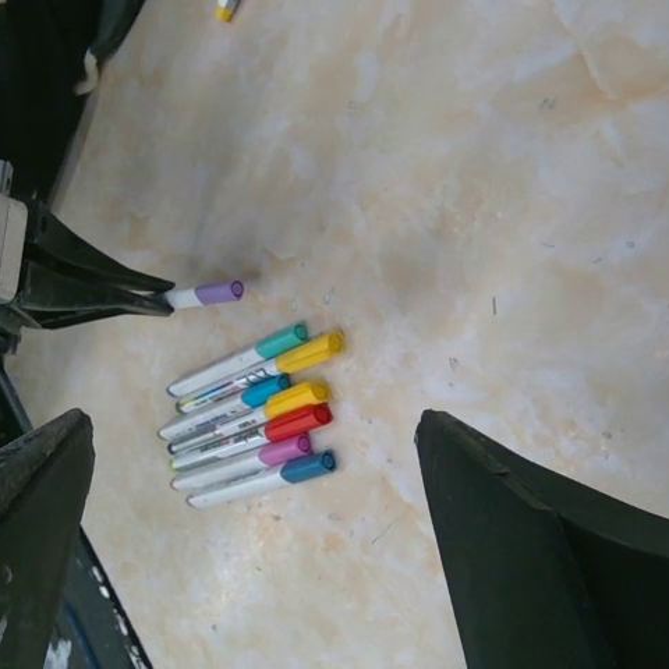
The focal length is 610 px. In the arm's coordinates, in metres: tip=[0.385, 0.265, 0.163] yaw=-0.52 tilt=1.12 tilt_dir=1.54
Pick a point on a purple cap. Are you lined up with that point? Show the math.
Purple cap: at (290, 449)
Spot straight below the gripper: (499, 401)
Offset right in the picture ≈ -0.114 m
Offset up in the picture ≈ -0.031 m
Picture right, in the arm's axes = (cos(yaw), sin(yaw)) = (cos(-0.52), sin(-0.52)) = (0.868, -0.497)
Picture up, in the arm's axes = (-sin(yaw), cos(yaw)) = (0.497, 0.868)
Move = offset right × picture right + offset up × picture up = -0.114 × (0.868, -0.497) + (-0.031) × (0.497, 0.868) = (-0.114, 0.030) m
Target = tip + move = (0.385, 0.265) + (-0.114, 0.030) = (0.271, 0.295) m
Distance to move = √((-0.114)² + 0.030²) = 0.118 m
Lined up (within 0.02 m)? 0.118 ≥ 0.02, so no
